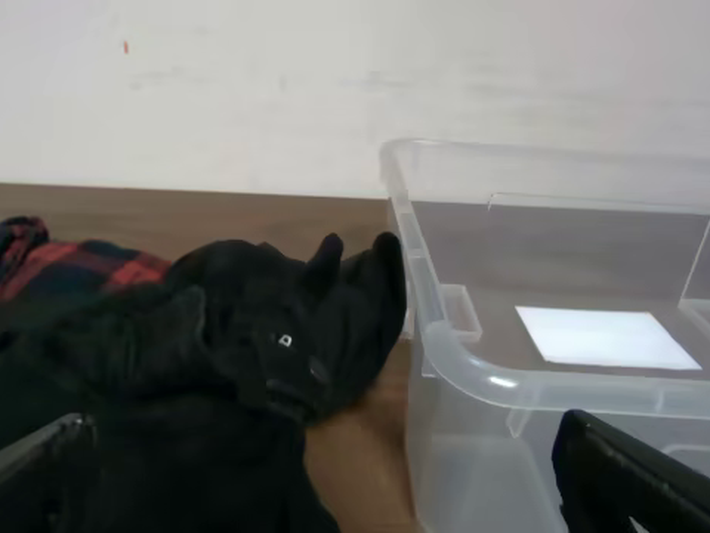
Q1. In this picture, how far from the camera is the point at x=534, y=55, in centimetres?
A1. 56.1 cm

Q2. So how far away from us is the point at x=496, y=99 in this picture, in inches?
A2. 22.9 in

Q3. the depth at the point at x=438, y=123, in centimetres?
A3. 59.0 cm

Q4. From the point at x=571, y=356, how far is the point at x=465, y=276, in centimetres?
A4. 11.2 cm

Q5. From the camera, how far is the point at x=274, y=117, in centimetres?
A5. 57.0 cm

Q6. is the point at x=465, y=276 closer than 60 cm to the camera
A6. Yes

